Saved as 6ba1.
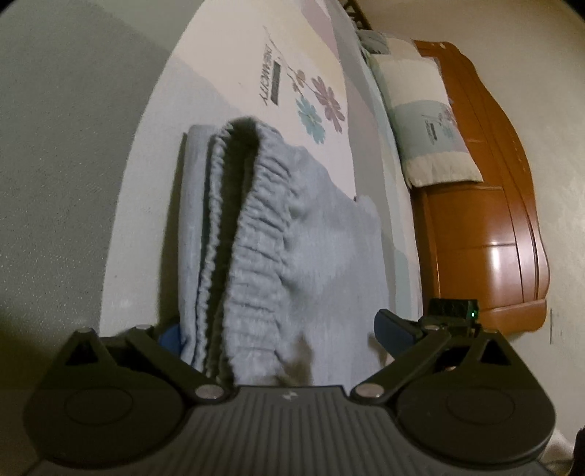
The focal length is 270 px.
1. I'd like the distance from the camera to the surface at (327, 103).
Close to 38.2 cm.
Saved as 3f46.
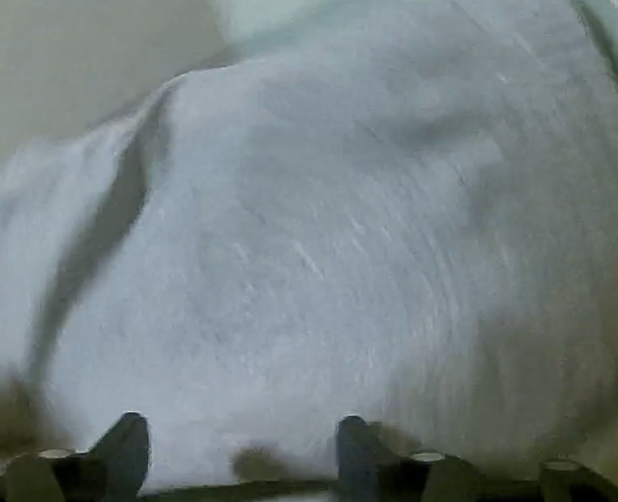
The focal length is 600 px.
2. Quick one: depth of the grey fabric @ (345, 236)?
Around 23.4 cm.
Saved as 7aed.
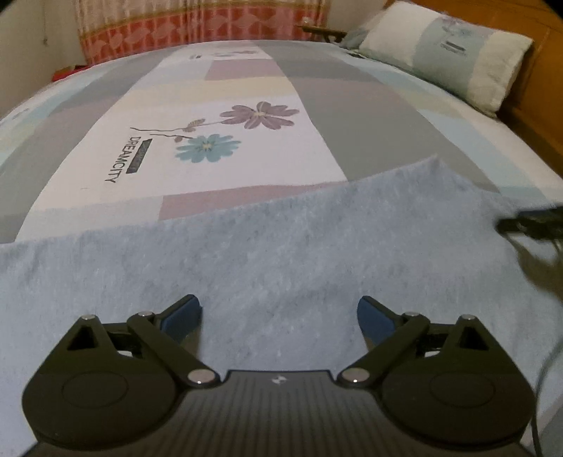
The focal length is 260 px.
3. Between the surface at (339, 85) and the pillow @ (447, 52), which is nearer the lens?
the surface at (339, 85)
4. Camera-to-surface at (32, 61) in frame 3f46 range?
Around 38.9 cm.
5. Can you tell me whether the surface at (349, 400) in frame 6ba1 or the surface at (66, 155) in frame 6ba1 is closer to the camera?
The nearer one is the surface at (349, 400) in frame 6ba1.
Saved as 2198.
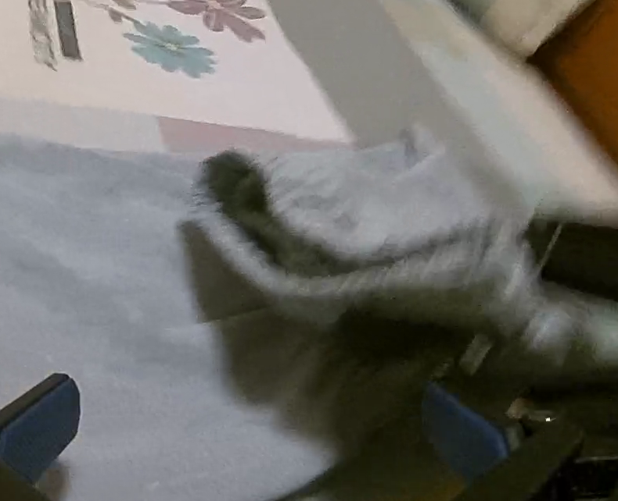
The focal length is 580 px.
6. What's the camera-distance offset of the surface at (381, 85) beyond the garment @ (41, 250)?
The surface at (381, 85) sits 33.2 cm further back.
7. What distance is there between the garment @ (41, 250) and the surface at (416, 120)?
That's roughly 40.9 cm.
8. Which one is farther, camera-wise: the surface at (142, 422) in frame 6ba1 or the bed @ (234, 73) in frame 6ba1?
The bed @ (234, 73) in frame 6ba1 is further away.
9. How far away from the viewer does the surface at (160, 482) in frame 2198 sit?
About 19.8 cm.
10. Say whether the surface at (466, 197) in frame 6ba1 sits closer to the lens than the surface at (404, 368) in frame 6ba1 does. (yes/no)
No
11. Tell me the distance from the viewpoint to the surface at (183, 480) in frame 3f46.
22.9 cm from the camera.
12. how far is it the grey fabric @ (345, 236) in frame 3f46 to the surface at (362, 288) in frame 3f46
Best guess: 2.2 cm.
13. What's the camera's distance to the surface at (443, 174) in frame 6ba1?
I'd estimate 91.6 cm.
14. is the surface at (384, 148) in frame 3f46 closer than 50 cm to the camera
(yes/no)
Yes
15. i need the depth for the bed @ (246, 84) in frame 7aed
43.2 cm or so.
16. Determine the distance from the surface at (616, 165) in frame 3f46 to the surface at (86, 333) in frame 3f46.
approx 24.4 cm
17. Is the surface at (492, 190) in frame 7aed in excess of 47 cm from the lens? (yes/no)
No
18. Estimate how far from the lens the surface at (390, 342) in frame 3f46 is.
About 21.5 cm from the camera.
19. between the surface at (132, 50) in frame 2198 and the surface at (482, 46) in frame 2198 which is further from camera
The surface at (482, 46) in frame 2198 is the farther one.
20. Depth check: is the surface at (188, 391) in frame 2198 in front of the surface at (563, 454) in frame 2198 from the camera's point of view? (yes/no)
No
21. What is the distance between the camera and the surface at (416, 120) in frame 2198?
Somewhere near 54.8 cm.
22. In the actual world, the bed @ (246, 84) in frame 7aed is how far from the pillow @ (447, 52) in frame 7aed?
I get 67.7 cm.
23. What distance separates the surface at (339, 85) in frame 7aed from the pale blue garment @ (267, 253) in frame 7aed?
Approximately 45.4 cm.
